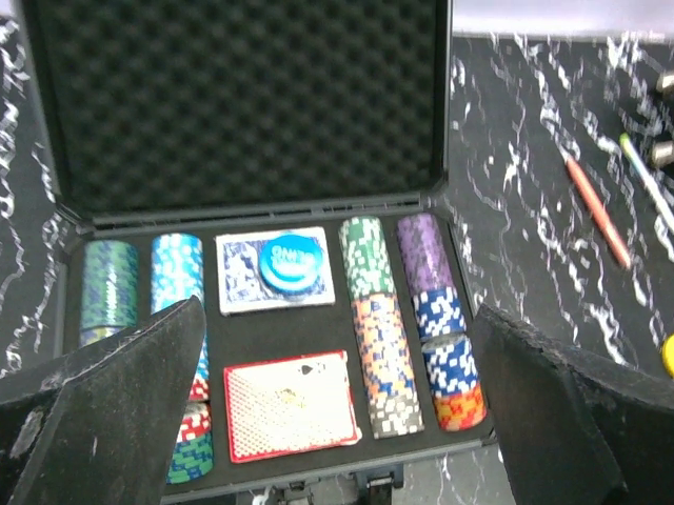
The surface at x=655, y=63 and the surface at x=620, y=59 sit about 5.3 cm from each other.
The range from the camera to the surface at x=620, y=59 is 60.7 cm.
In this image, the depth of the surface at x=400, y=109 is roughly 41.4 cm.
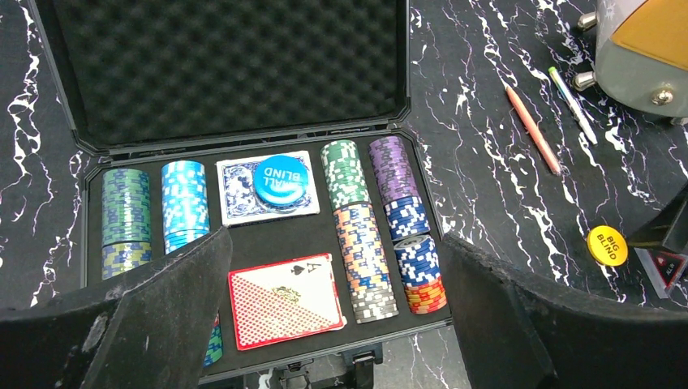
The surface at x=388, y=22 and the surface at x=68, y=372 sit about 38.8 cm from each other.
The range from the camera to the surface at x=350, y=348 is 30.2 cm.
In this image, the depth of the surface at x=68, y=372 is roughly 6.2 cm.
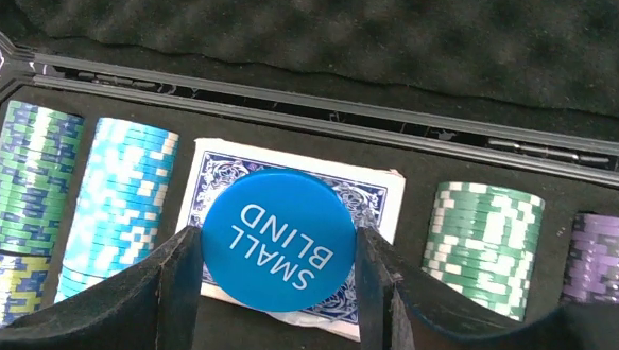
The surface at x=492, y=180 and the surface at x=63, y=194 sit about 19.1 cm from each other.
The range from the camera to the surface at x=423, y=164 is 18.4 cm.
In this image, the depth of the surface at x=589, y=219 is roughly 16.4 cm.
